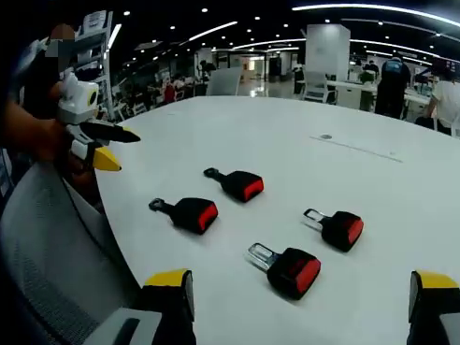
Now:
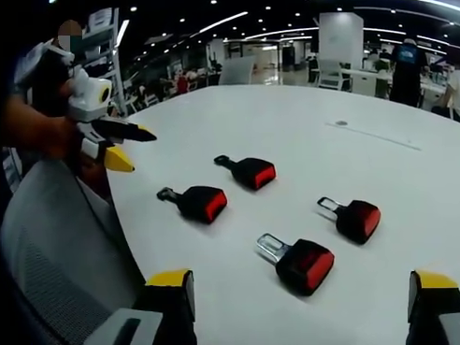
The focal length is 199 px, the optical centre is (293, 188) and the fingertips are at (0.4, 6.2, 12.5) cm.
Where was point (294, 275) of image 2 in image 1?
[284, 281]
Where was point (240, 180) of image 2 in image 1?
[230, 193]
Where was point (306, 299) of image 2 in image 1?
[296, 303]
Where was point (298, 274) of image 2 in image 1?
[288, 280]
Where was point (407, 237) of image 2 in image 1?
[389, 244]
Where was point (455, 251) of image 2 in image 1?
[438, 255]
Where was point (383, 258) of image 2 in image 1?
[368, 264]
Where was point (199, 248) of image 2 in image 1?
[192, 257]
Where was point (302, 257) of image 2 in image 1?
[291, 264]
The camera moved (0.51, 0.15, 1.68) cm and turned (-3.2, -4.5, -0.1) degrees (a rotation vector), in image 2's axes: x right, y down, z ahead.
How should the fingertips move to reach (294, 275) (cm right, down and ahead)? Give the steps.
In image 1: (284, 281)
Lens distortion: small
With the camera's turn undone = (284, 281) rotated by (3.2, 4.5, 0.1) degrees = (300, 268)
Disparity in y = 268 − 275 = -7 px, too small to triangulate
Depth ≈ 18.3 cm
Right of the camera ≈ 0.1 cm
Down from the camera ≈ 8.6 cm
From the fingertips = (right, down, depth) − fingertips = (0.1, 8.6, 18.3) − (0.4, 6.2, 12.5) = (-0.3, 2.4, 5.8) cm
Between the fingers? no
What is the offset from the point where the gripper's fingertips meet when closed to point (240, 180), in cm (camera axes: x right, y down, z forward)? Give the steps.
In image 1: (230, 193)
Lens distortion: small
With the camera's turn undone = (230, 193) rotated by (3.2, 4.5, 0.1) degrees = (247, 182)
Disparity in x = 247 − 240 = 7 px, too small to triangulate
Depth ≈ 34.2 cm
Right of the camera ≈ -9.4 cm
Down from the camera ≈ -1.3 cm
From the fingertips = (right, down, depth) − fingertips = (-9.4, -1.3, 34.2) − (0.4, 6.2, 12.5) = (-9.8, -7.5, 21.7) cm
Between the fingers? no
